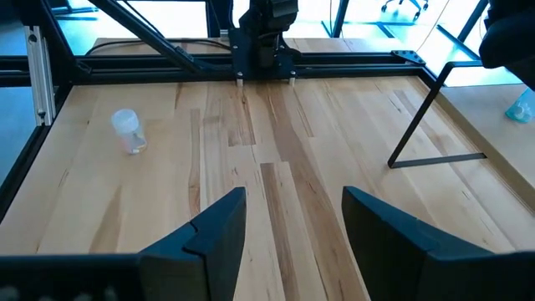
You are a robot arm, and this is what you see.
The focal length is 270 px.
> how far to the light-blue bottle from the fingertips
31.9 centimetres
